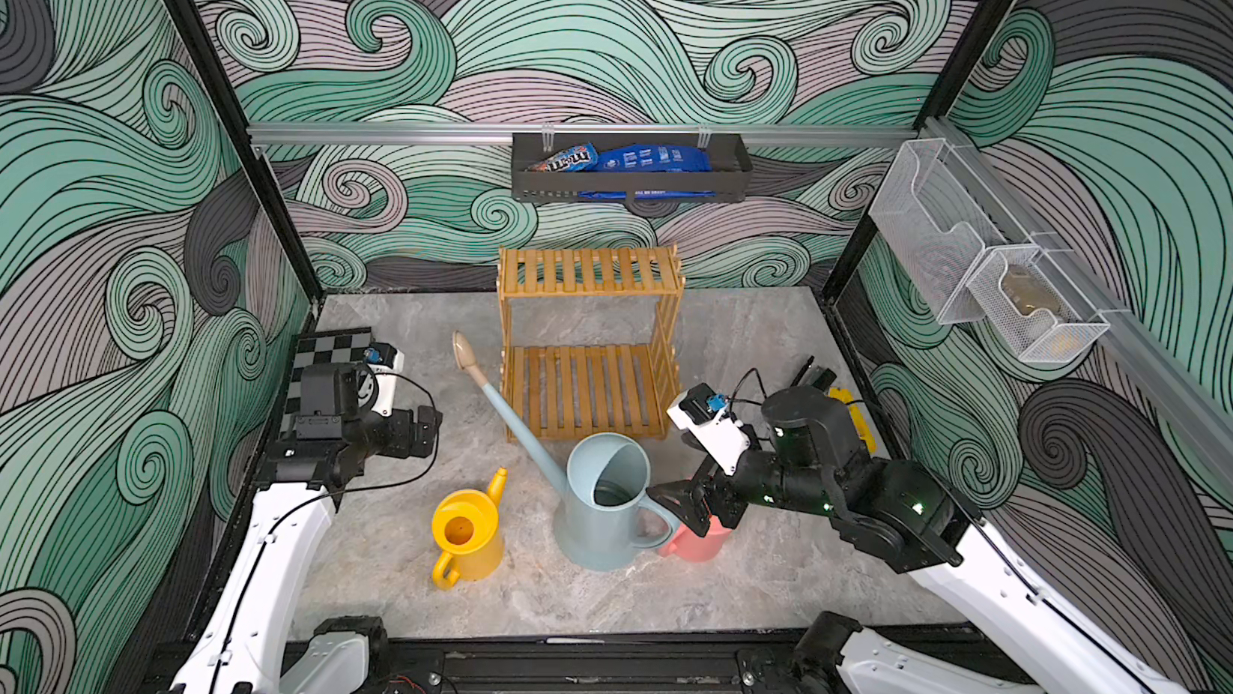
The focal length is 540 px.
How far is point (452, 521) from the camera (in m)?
0.779
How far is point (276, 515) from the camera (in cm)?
49.3
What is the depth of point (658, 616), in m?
0.810
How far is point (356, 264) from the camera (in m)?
1.231
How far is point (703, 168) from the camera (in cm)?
94.2
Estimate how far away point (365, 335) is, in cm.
111.0
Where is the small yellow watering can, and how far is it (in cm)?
(468, 539), 75.9 cm
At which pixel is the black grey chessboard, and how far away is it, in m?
(347, 347), 1.088 m
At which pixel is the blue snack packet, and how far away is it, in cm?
(694, 158), 94.0 cm
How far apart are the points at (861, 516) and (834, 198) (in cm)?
82.9
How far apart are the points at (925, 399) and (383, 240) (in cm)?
109.3
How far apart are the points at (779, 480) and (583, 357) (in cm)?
59.9
